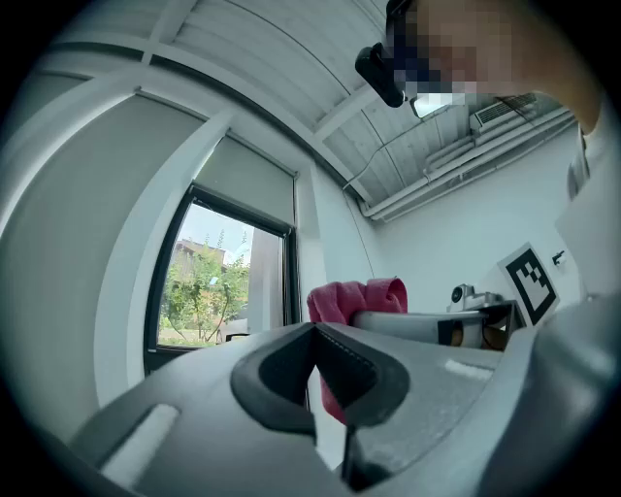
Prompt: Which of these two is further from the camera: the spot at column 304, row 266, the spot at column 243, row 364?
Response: the spot at column 304, row 266

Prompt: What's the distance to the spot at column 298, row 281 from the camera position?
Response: roughly 92.7 cm

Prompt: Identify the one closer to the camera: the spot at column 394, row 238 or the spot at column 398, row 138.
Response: the spot at column 398, row 138

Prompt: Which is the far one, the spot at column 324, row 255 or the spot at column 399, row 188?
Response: the spot at column 399, row 188

